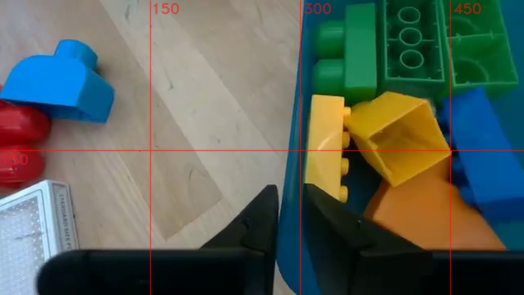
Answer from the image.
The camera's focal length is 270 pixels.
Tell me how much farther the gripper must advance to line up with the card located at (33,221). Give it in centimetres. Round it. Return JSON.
{"result_cm": 5}
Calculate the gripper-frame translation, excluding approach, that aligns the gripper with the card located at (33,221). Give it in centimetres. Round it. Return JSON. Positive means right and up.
{"right_cm": -16, "up_cm": -5}
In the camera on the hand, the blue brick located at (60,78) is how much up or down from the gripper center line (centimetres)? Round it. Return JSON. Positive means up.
{"up_cm": 4}
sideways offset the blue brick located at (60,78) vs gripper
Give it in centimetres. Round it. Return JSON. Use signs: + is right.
{"right_cm": -15}
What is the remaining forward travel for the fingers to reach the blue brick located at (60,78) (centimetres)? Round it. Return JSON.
{"result_cm": 10}
